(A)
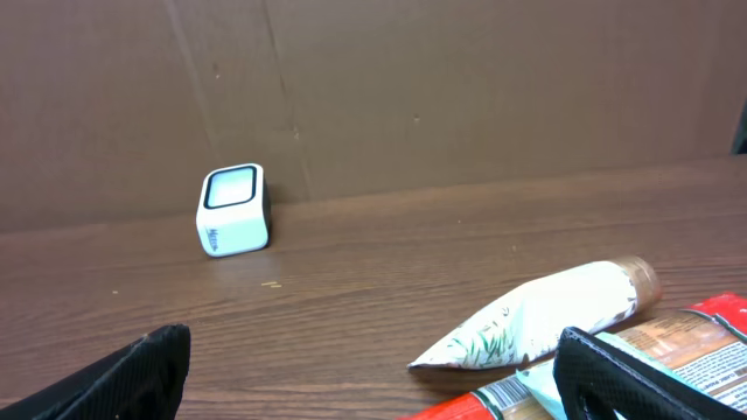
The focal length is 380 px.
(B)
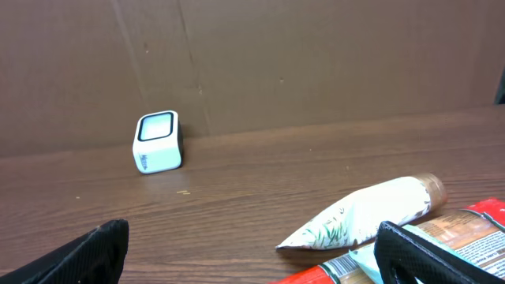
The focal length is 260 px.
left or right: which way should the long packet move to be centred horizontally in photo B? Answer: Left.
